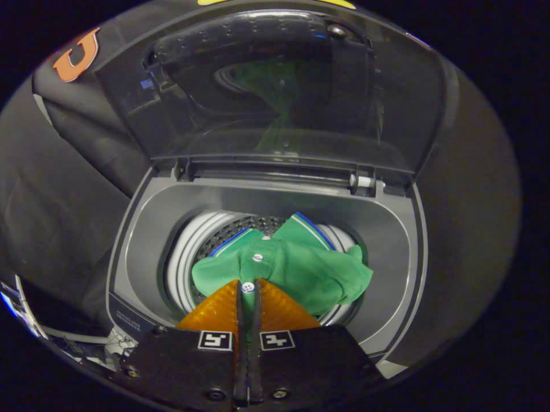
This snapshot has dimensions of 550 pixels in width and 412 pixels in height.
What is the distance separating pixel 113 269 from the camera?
163mm

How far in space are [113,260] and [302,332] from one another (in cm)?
25.7

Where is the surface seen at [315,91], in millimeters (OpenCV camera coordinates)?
(46, -131, 146)

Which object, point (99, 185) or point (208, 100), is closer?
point (208, 100)

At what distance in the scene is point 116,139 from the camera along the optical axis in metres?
0.488

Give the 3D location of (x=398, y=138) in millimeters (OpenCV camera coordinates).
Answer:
(153, -92, 170)

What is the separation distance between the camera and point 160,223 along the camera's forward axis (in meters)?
0.233

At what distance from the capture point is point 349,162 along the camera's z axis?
0.201m

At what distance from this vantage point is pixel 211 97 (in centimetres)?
15.8

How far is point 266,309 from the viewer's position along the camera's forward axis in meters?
0.092

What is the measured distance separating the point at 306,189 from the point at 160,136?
0.212 m

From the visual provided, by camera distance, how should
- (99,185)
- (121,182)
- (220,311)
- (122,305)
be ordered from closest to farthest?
(220,311) < (122,305) < (99,185) < (121,182)

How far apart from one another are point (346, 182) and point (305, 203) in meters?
0.059

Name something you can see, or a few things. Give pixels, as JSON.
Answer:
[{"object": "drum", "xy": [180, 263]}, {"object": "green shirt", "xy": [291, 269]}, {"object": "open washing machine", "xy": [274, 197]}]

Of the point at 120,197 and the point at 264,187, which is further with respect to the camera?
the point at 120,197

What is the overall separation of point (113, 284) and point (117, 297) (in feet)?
0.072

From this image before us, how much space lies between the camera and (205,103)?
0.543 ft

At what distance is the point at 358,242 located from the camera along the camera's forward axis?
0.766 ft
